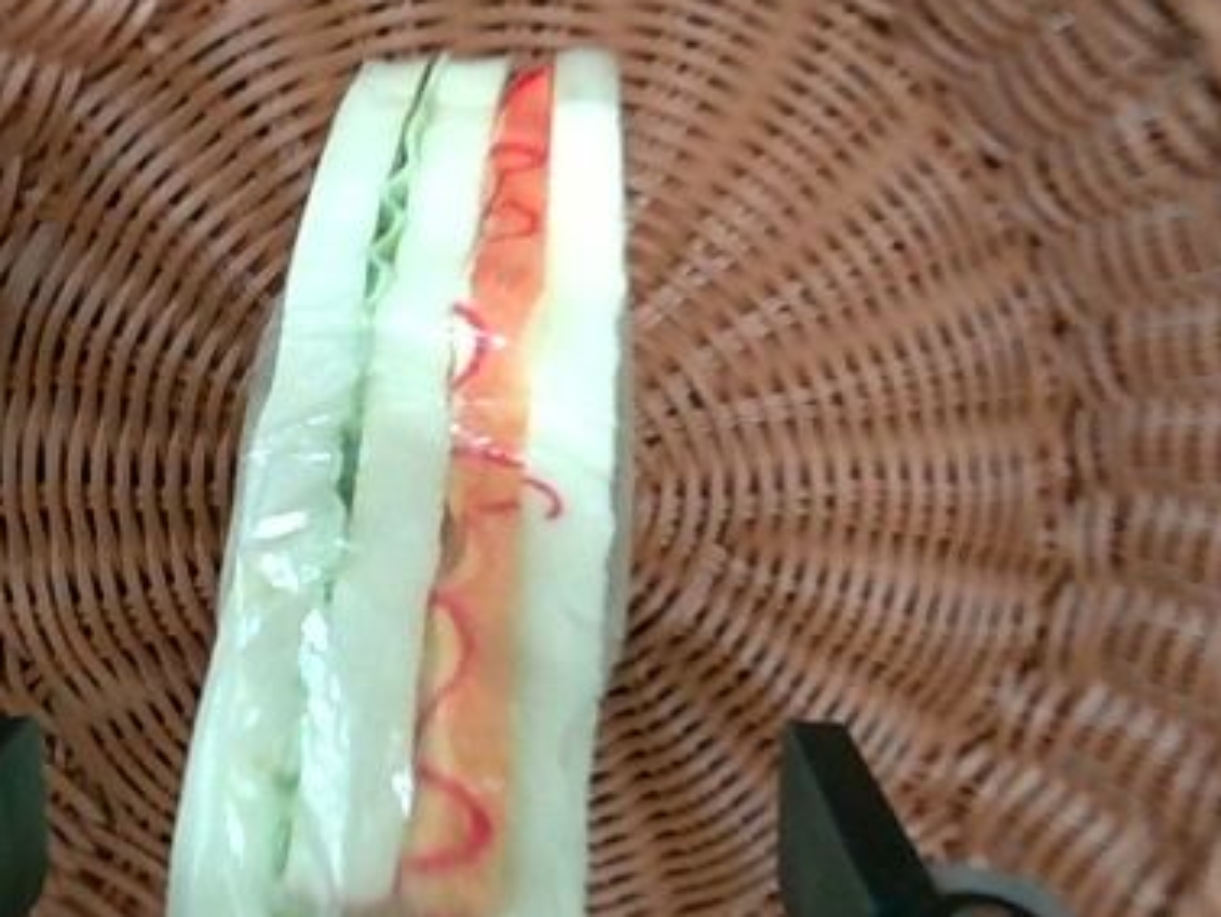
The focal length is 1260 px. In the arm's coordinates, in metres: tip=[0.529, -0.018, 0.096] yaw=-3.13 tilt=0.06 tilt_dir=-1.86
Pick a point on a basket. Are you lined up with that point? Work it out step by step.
Basket: pixel (1025, 199)
Spot straight below the gripper: (421, 743)
Error right in the image ≈ 0.113 m
Error up in the image ≈ 0.071 m
Image right, in the arm's axes = (cos(yaw), sin(yaw)) = (cos(-3.13), sin(-3.13)) = (-1.000, -0.012)
Image up, in the arm's axes = (-sin(yaw), cos(yaw)) = (0.012, -1.000)
Move = error right × image right + error up × image up = 0.113 × (-1.000, -0.012) + 0.071 × (0.012, -1.000) = (-0.112, -0.072) m
New position = tip + move = (0.529, -0.018) + (-0.112, -0.072) = (0.417, -0.090) m
Distance to move = √((-0.112)² + (-0.072)²) = 0.133 m
Lined up (within 0.02 m)? 0.133 ≥ 0.02, so no
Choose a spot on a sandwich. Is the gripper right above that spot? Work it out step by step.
Sandwich: pixel (422, 549)
Spot straight below the gripper: (421, 743)
Error right in the image ≈ 0.000 m
Error up in the image ≈ 0.027 m
Image right, in the arm's axes = (cos(yaw), sin(yaw)) = (cos(-3.13), sin(-3.13)) = (-1.000, -0.012)
Image up, in the arm's axes = (-sin(yaw), cos(yaw)) = (0.012, -1.000)
Move = error right × image right + error up × image up = 0.000 × (-1.000, -0.012) + 0.027 × (0.012, -1.000) = (0.000, -0.027) m
New position = tip + move = (0.529, -0.018) + (0.000, -0.027) = (0.529, -0.045) m
Distance to move = √(0.000² + (-0.027)²) = 0.027 m
Lined up (within 0.02 m)? 0.027 ≥ 0.02, so no
